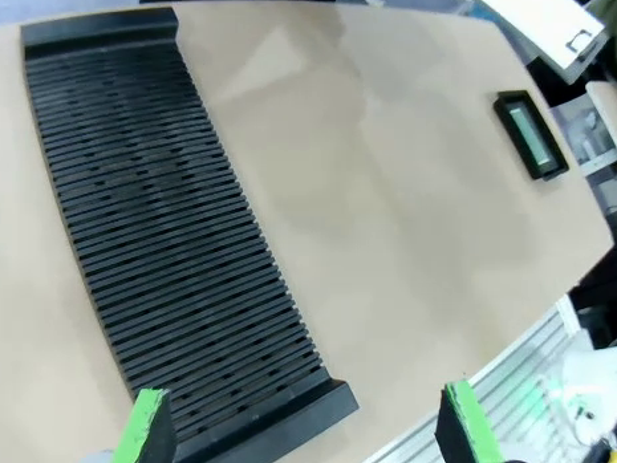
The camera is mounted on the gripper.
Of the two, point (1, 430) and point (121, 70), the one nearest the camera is point (1, 430).
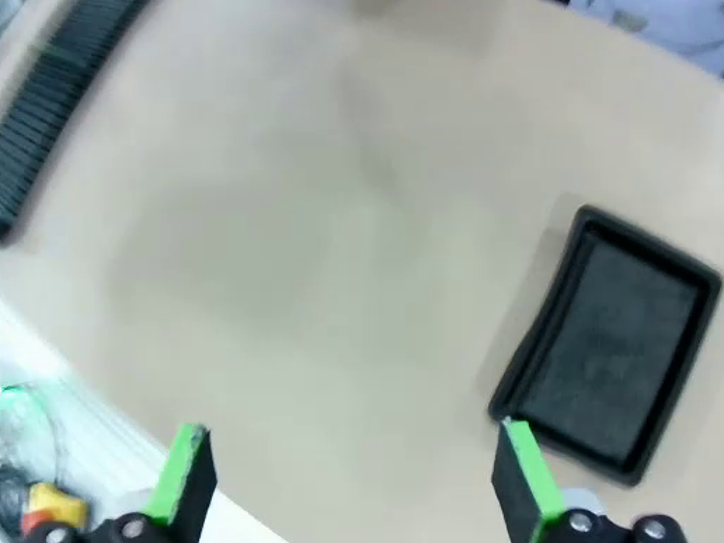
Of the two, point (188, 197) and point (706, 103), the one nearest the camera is point (706, 103).
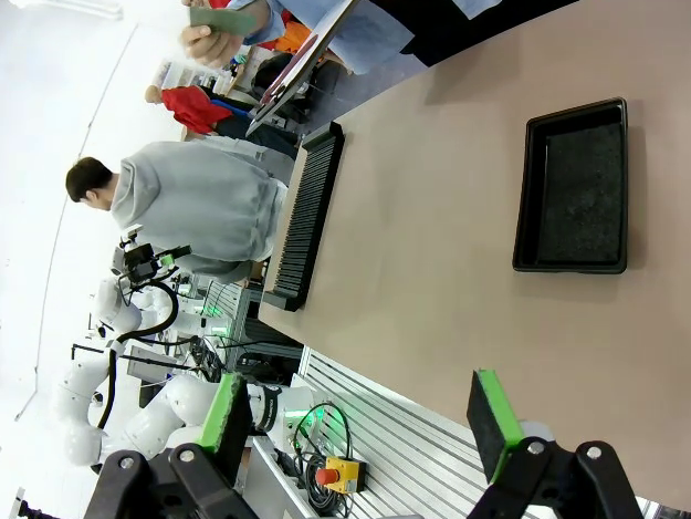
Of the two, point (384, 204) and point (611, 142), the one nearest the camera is point (611, 142).
